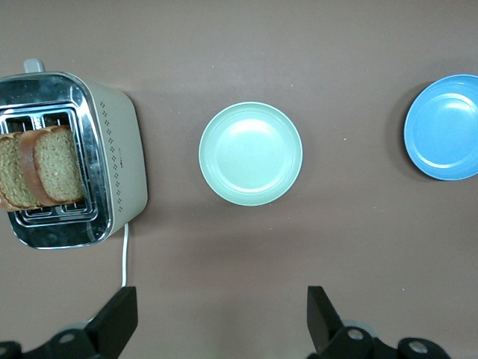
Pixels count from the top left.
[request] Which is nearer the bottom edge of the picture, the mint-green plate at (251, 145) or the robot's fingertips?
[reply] the robot's fingertips
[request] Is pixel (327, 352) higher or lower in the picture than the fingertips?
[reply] lower
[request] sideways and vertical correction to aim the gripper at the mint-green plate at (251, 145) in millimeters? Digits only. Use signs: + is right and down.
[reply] [+29, -99]
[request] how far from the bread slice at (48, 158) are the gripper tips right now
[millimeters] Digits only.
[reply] 330
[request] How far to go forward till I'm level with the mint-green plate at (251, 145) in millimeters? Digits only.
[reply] 415
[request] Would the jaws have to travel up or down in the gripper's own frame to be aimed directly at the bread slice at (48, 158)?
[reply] up
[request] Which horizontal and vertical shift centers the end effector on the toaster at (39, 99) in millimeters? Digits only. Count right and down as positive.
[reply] [-261, -154]
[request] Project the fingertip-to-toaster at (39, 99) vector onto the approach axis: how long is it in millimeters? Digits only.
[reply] 234
